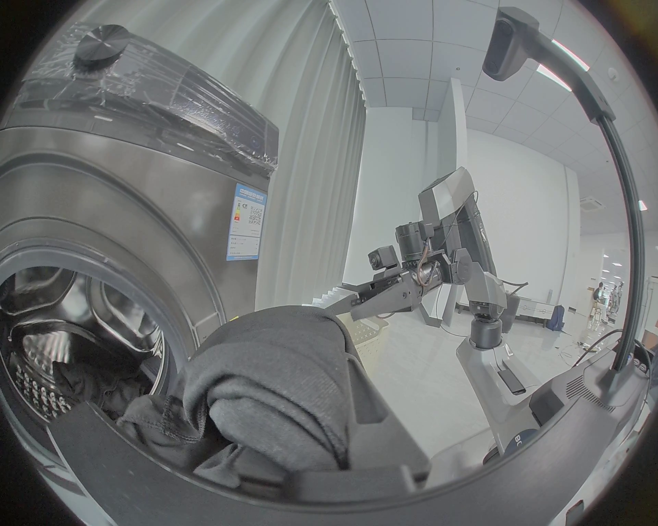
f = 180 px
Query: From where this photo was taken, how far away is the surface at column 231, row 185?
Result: 21.0 centimeters
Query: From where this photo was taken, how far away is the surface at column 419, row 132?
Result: 190.3 centimeters
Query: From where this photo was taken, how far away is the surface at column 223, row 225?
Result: 21.4 centimeters
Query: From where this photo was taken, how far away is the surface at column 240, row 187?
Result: 22.4 centimeters
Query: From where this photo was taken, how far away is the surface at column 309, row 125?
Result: 102.0 centimeters
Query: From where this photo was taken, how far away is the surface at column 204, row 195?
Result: 17.7 centimeters
